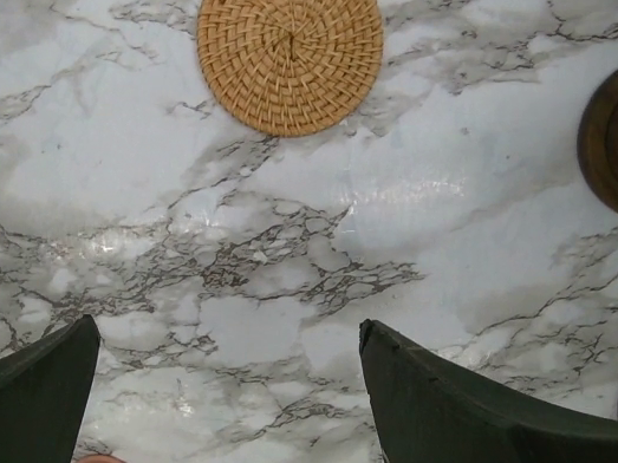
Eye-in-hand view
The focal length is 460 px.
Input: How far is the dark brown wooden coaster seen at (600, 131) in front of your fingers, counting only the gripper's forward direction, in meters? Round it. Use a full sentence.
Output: Along where the gripper points, the separation between its tips and the dark brown wooden coaster seen at (600, 131) is 0.13m.
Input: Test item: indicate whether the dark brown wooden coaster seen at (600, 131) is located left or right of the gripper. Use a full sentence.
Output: The dark brown wooden coaster seen at (600, 131) lies to the gripper's right.
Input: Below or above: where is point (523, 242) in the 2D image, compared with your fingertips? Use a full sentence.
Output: Point (523, 242) appears above the fingertips in the 2D image.
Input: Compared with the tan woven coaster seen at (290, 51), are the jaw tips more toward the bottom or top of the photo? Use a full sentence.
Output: The jaw tips are closer to the bottom edge than the tan woven coaster seen at (290, 51).
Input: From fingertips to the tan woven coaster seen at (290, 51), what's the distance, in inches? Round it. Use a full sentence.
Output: The distance from the fingertips to the tan woven coaster seen at (290, 51) is 6in.
